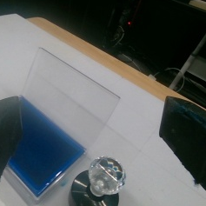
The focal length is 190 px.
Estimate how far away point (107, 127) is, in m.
0.306
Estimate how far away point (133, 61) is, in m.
1.959
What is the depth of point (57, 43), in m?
0.490
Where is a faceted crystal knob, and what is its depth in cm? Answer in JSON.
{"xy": [96, 183], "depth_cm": 16.7}
